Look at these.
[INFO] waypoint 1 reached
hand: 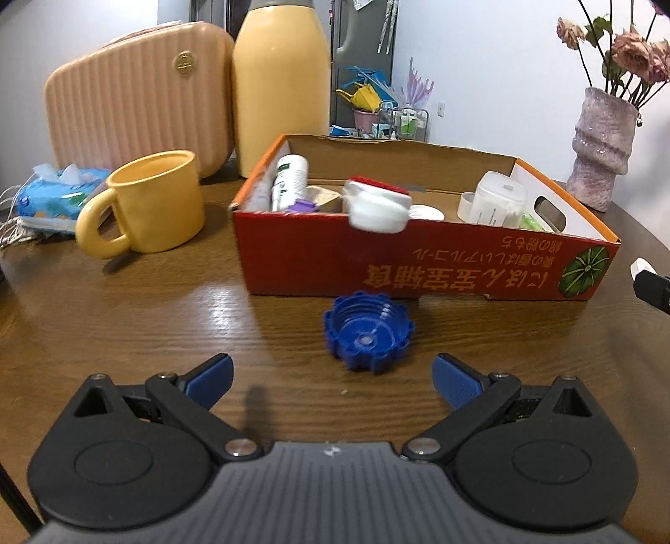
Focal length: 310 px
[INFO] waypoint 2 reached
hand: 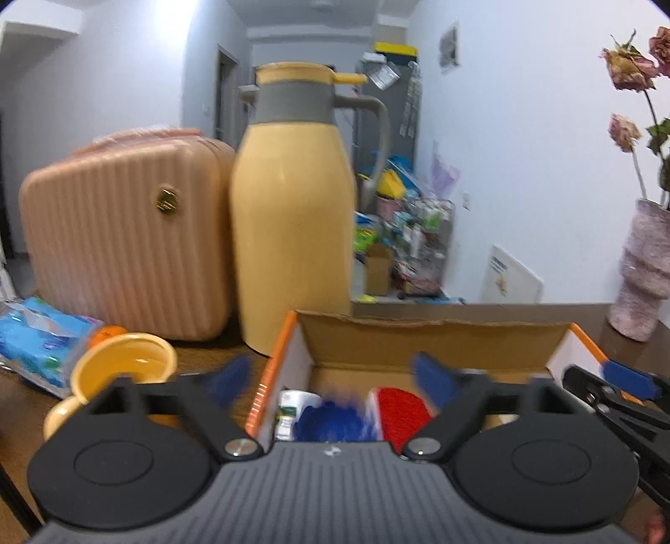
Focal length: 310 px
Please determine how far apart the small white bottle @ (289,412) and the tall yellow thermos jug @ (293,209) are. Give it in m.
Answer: 0.181 meters
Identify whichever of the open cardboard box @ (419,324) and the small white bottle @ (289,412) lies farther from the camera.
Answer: The open cardboard box
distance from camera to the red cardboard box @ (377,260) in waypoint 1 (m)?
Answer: 0.206 meters
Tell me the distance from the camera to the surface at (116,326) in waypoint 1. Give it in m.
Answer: 0.196 meters
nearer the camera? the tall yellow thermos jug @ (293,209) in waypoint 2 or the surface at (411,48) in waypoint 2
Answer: The tall yellow thermos jug @ (293,209) in waypoint 2
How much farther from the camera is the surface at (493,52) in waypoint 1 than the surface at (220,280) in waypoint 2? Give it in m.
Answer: 0.642 meters
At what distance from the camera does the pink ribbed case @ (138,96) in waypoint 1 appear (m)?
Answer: 0.303 meters
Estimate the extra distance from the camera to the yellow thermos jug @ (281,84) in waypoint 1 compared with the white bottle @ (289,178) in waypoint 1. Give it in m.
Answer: 0.076 meters
